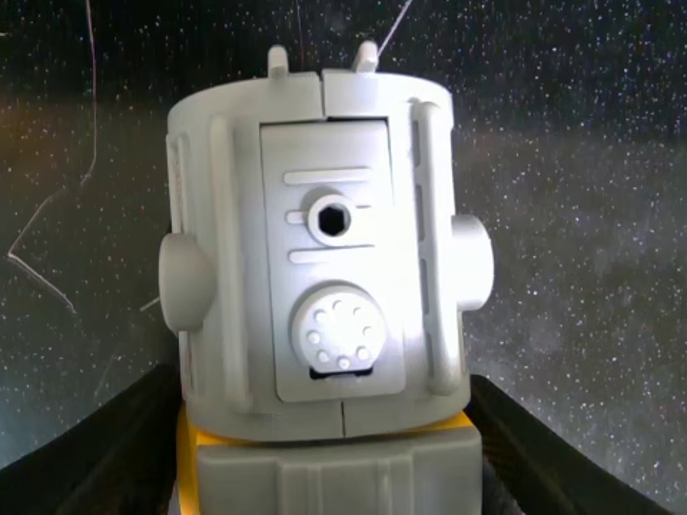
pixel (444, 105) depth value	78 millimeters
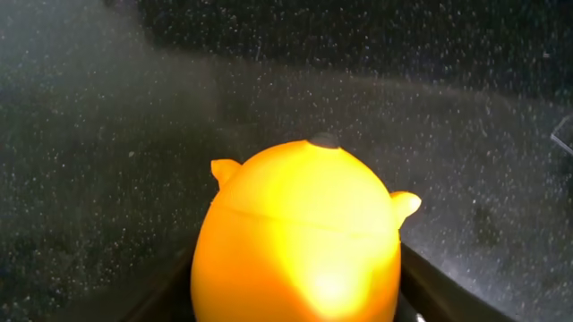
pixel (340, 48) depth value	217 millimeters
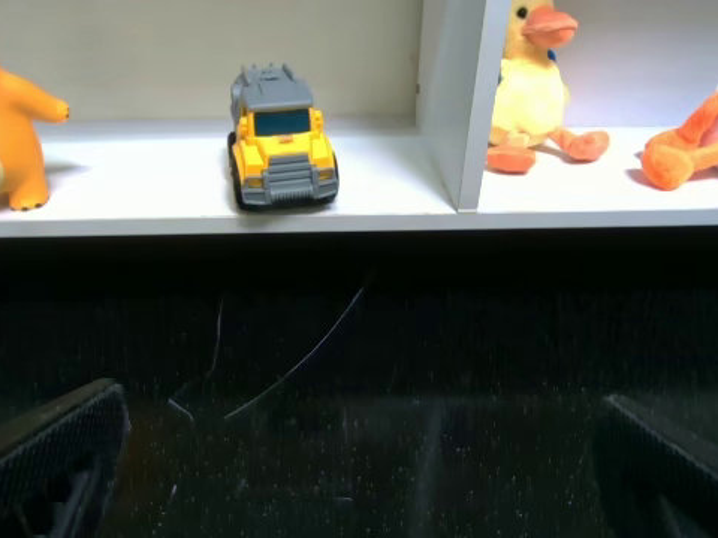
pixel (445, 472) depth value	253 millimeters
